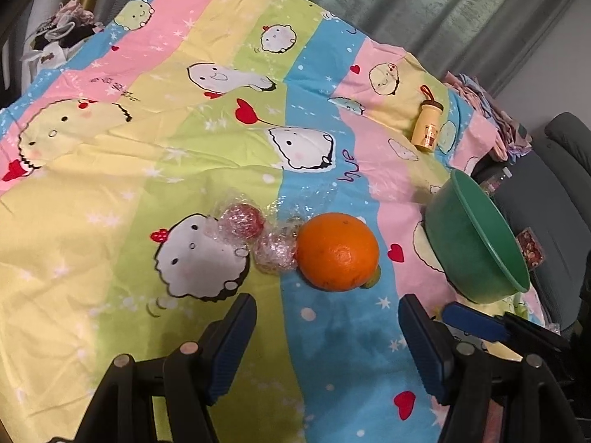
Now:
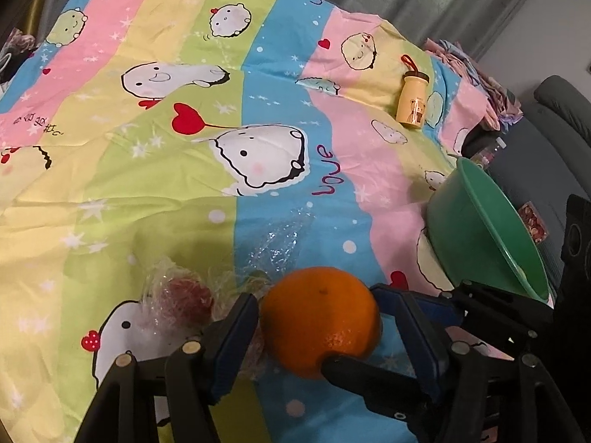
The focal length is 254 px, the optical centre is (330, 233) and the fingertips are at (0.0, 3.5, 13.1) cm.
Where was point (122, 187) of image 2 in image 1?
[199, 145]
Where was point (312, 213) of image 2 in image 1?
[335, 189]
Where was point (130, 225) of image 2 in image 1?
[201, 171]
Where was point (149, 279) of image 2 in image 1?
[215, 206]
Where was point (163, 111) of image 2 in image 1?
[228, 102]
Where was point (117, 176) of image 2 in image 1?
[193, 138]
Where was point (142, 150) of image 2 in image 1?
[212, 126]
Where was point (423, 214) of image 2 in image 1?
[422, 211]
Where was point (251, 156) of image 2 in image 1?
[294, 146]
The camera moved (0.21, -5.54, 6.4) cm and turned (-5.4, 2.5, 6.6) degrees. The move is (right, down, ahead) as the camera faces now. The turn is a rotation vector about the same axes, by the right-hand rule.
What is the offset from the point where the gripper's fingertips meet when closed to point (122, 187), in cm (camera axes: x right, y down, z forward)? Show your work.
Same point in image 1: (199, 145)
Lens distortion: large, but it has little effect on this depth
Without the rotation = (199, 145) rotated by (5.4, -2.5, -6.6) degrees = (168, 132)
Disparity in y = 132 - 187 = -55 px
Pixels from centre = 132 - 233 = -101 px
Depth = (focal length * move down - pixels from centre * move ahead) / disparity = (254 * (-5.54) - (-101) * 6.4) / (-55) = (-1407.16 - (-646.4)) / (-55) = -760.76 / (-55) = 13.8 cm
Right of the camera ≈ -15.4 cm
Down from the camera ≈ -3.4 cm
Offset = (right, down, depth) - fingertips = (-15.4, -3.4, 13.8) - (0.0, 3.5, 13.1) = (-15.4, -6.9, 0.7) cm
Between the fingers? no
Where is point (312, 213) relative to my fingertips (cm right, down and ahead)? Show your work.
Same point in image 1: (335, 189)
Lens distortion: small
Without the rotation = (335, 189) rotated by (5.4, -2.5, -6.6) degrees = (317, 164)
Disparity in y = 164 - 213 = -49 px
Pixels from centre = 164 - 233 = -69 px
Depth = (focal length * move down - pixels from centre * move ahead) / disparity = (254 * (-5.54) - (-69) * 6.4) / (-49) = (-1407.16 - (-441.6)) / (-49) = -965.56 / (-49) = 19.7 cm
Right of the camera = (x - centre x) * depth / focal length = (312 - 330) * 19.7 / 254 = -1.4 cm
Down from the camera = (y - centre y) * depth / focal length = (213 - 233) * 19.7 / 254 = -1.6 cm
Offset = (right, down, depth) - fingertips = (-1.4, -1.6, 19.7) - (0.0, 3.5, 13.1) = (-1.4, -5.1, 6.6) cm
Between the fingers? no
